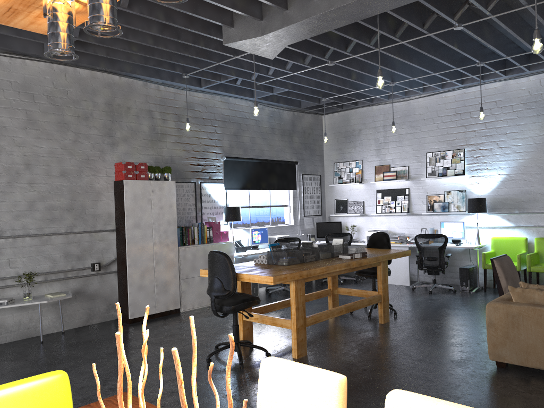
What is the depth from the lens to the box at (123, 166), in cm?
682.7
